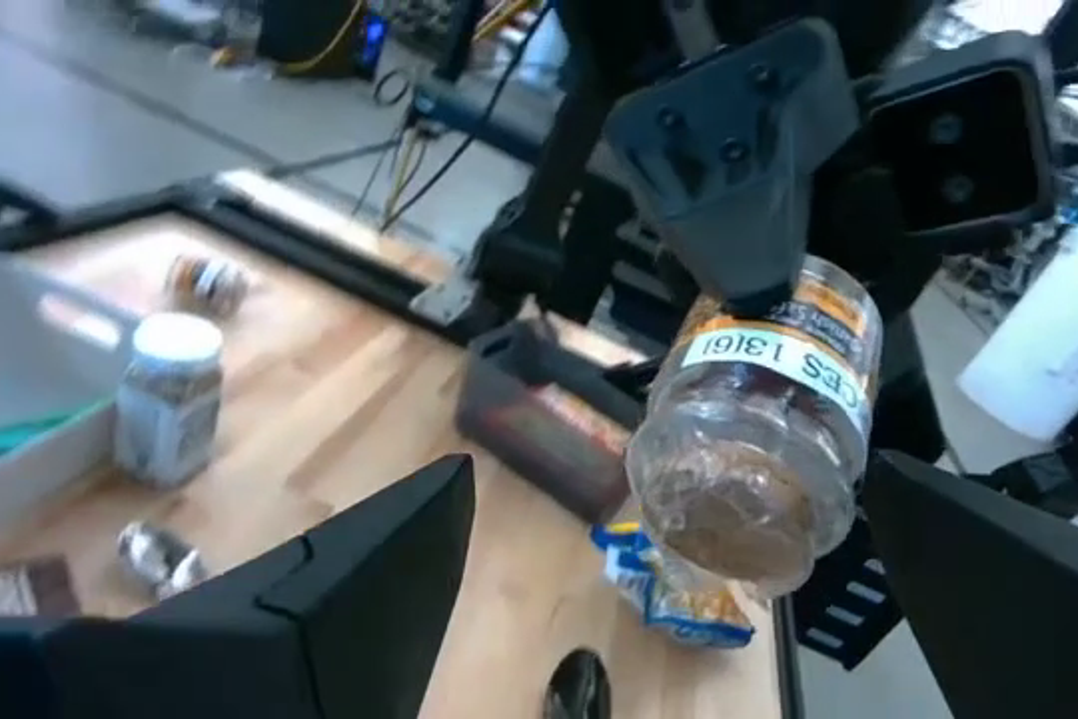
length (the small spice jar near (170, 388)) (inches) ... 4.5
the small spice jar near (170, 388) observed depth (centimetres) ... 38.4
